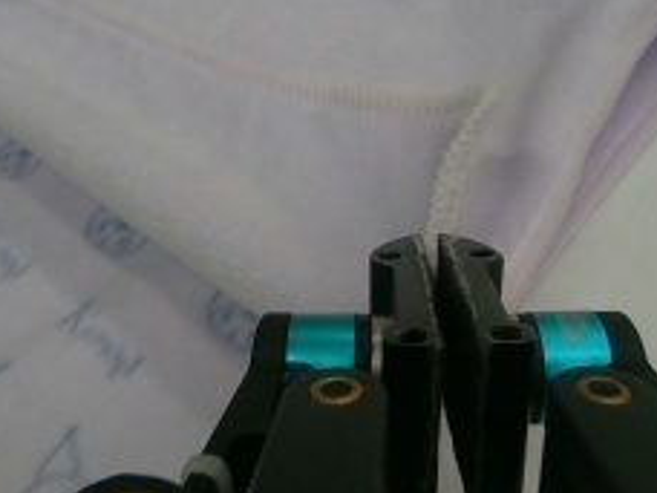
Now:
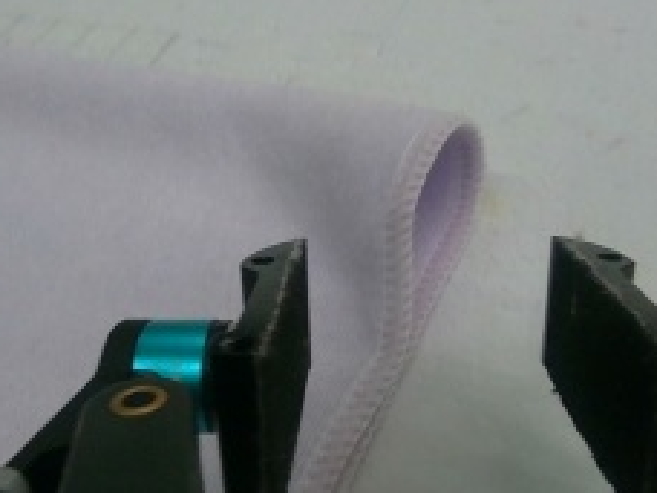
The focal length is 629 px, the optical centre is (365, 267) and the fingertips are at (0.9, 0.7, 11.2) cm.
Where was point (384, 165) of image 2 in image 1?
[598, 32]
